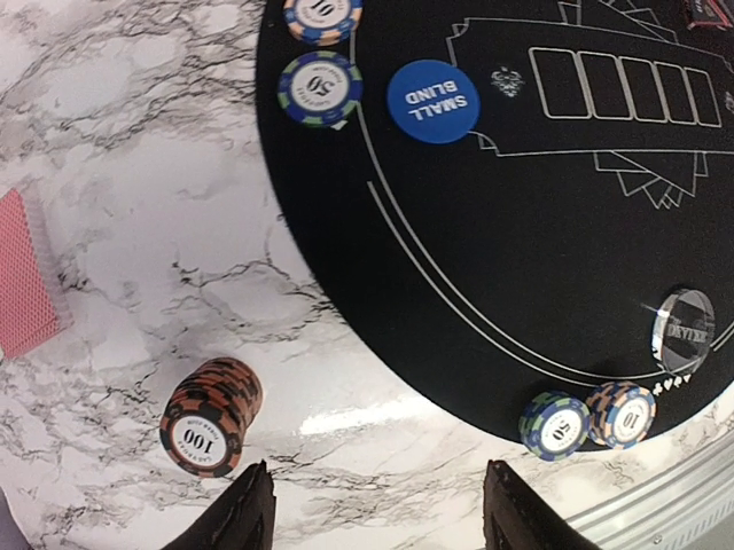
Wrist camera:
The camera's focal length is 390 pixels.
**Question:** The spot at 622,69 is how far from the camera?
1. 3.1 in
2. 4.8 in
3. 7.6 in
4. 11.8 in
**Answer:** 3.

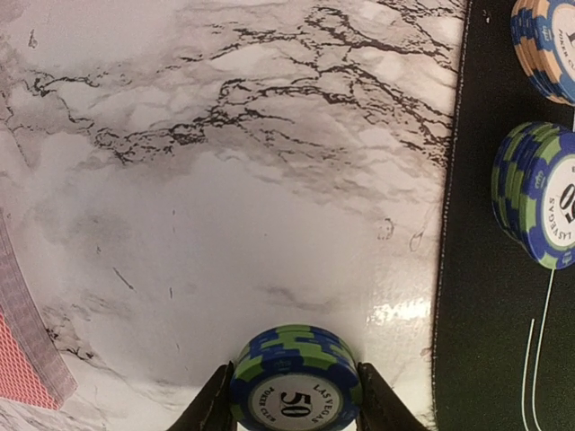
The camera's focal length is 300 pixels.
**Question:** The spot at 530,113 is how far from the camera?
1. 1.7 in
2. 2.8 in
**Answer:** 2.

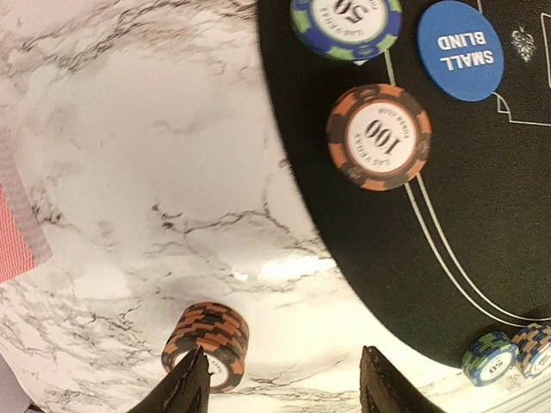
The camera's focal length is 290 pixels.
**Question:** The spot at 50,370 is how far from the camera?
1. 3.8 in
2. 2.1 in
3. 1.1 in
4. 6.8 in
**Answer:** 4.

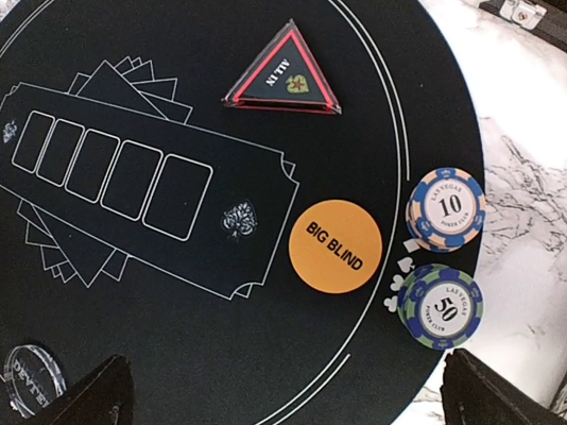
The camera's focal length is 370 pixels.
**Question:** The spot at 550,327 is how far from the camera?
1. 11.7 in
2. 6.7 in
**Answer:** 2.

